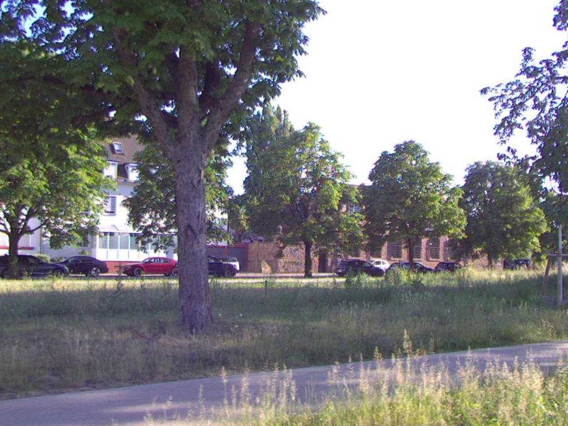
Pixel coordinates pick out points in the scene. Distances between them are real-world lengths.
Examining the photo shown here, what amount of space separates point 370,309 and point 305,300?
1853 mm

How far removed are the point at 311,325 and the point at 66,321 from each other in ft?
11.9

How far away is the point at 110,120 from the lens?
1248 centimetres

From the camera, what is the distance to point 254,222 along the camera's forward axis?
39.6 m

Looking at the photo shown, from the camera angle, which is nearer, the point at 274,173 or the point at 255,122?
the point at 255,122

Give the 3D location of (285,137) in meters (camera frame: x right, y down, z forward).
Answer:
(0.06, -5.05, 39.50)

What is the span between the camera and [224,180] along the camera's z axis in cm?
3568

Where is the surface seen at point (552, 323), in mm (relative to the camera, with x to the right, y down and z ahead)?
(4987, 1980, 10594)

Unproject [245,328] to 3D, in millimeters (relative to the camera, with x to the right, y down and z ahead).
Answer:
(-576, 1639, 8202)

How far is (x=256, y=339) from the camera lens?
7.49 m

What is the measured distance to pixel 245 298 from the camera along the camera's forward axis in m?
12.5

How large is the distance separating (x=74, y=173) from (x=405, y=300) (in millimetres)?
19552

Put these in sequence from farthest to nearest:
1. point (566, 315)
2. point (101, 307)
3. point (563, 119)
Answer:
point (563, 119) > point (566, 315) > point (101, 307)

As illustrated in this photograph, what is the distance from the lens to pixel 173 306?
1043 cm

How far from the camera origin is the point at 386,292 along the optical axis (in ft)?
47.0

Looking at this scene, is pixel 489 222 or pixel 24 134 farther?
pixel 489 222

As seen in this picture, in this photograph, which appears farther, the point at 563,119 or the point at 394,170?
the point at 394,170

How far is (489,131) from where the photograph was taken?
74.7ft

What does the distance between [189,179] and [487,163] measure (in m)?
47.8

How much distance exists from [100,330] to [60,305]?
3.83 m

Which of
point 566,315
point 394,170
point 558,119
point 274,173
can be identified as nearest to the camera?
point 566,315

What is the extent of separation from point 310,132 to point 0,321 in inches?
1325

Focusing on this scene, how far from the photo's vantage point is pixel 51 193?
93.2 feet
